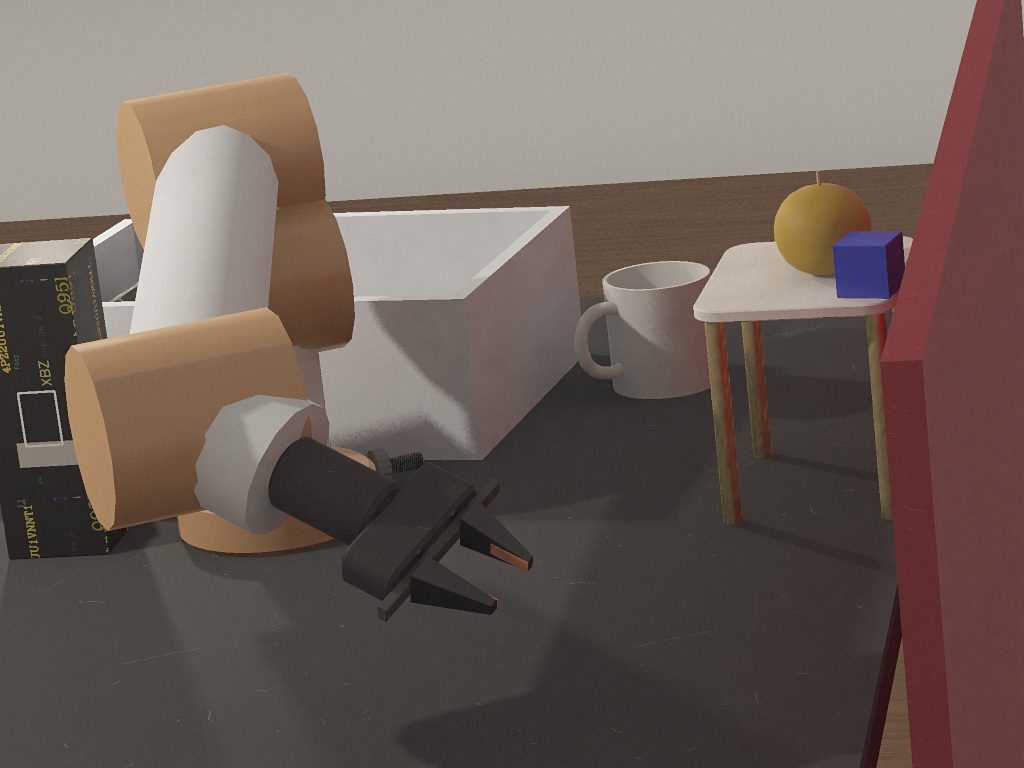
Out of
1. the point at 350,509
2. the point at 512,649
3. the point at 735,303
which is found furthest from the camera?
the point at 735,303

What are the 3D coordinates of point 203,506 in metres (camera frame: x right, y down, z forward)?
(-0.174, 0.069, 1.904)

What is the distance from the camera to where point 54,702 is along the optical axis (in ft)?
6.715

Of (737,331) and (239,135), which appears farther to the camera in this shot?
(737,331)

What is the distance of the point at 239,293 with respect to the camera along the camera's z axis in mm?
2013

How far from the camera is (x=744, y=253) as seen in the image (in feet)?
7.571

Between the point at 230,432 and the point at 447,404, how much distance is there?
1.816ft

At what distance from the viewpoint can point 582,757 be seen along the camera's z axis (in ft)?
6.157

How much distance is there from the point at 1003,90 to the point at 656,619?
538 millimetres

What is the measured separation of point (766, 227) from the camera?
662.9 cm

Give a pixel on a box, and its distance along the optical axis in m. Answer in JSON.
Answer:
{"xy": [35, 401], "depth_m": 2.280}

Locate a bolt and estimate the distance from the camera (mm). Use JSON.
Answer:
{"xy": [394, 462], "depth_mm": 2377}

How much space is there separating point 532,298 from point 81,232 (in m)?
4.796

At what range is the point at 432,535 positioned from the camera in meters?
1.857

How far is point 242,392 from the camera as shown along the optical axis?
1883 millimetres

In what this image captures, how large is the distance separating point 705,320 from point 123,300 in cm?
56.6

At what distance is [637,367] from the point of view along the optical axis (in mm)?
2516

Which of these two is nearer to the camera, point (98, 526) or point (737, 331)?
point (98, 526)

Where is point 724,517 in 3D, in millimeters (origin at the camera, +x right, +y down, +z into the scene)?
(140, 88, 2228)
